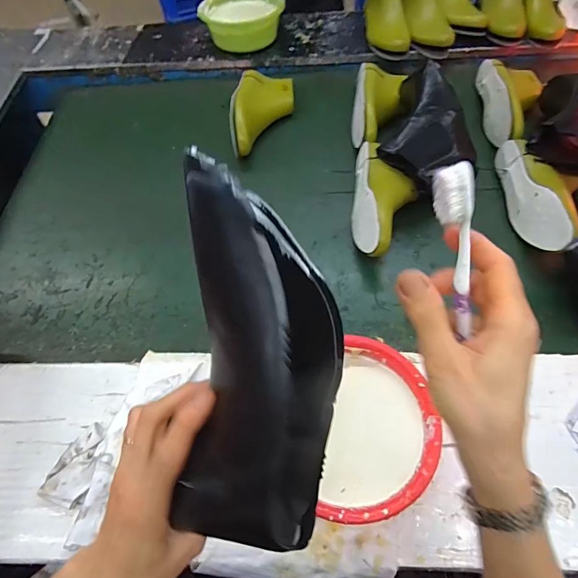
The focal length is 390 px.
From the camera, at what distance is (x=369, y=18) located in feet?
3.087

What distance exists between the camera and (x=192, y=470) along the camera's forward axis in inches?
9.31

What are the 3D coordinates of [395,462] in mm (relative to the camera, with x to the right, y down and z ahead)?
(113, 185, 406)

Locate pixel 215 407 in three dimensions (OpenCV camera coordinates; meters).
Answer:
(-0.043, 0.071, 0.229)

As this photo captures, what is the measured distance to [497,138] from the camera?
2.471ft

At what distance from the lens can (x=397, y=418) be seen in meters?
0.422

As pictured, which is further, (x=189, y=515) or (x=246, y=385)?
(x=189, y=515)

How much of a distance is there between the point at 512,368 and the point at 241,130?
0.677 metres

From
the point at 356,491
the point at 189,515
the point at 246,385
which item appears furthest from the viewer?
the point at 356,491

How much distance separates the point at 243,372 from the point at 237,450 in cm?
4.3

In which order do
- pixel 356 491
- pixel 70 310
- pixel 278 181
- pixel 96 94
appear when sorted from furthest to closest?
pixel 96 94, pixel 278 181, pixel 70 310, pixel 356 491

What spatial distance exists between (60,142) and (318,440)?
3.020 feet

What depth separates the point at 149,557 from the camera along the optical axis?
0.824 feet

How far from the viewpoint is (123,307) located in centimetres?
63.2

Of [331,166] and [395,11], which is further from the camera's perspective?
[395,11]

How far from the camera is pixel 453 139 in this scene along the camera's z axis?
0.681 metres

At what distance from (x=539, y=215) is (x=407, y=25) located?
571 mm

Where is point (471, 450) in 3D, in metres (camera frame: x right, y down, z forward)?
(0.110, 0.098, 0.230)

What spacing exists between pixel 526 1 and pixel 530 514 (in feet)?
3.618

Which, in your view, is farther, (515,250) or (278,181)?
(278,181)

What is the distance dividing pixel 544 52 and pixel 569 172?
0.389 m

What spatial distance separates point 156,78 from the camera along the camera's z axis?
97.0 cm

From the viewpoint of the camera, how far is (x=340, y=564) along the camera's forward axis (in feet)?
1.307
